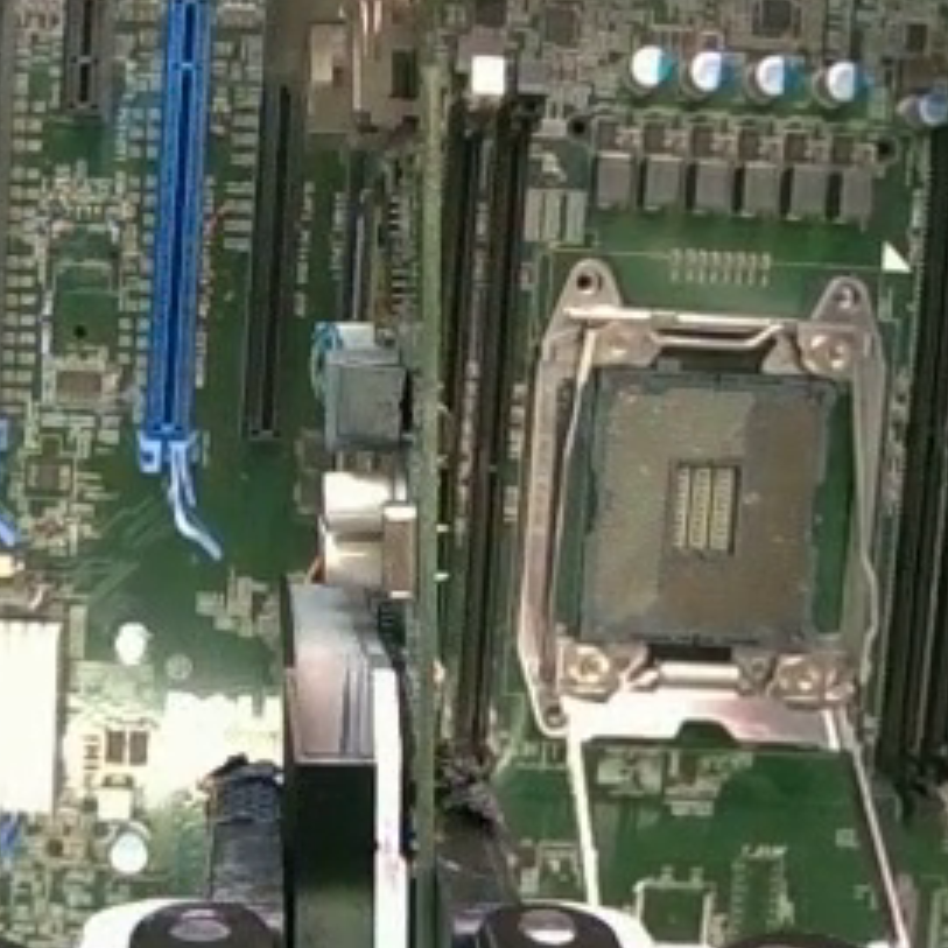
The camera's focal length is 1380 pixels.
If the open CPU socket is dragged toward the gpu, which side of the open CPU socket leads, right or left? Left
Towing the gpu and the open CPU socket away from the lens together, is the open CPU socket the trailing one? No
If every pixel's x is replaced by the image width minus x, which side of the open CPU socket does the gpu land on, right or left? Right
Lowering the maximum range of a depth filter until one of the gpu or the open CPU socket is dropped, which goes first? The open CPU socket
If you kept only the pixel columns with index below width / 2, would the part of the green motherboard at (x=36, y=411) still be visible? Yes
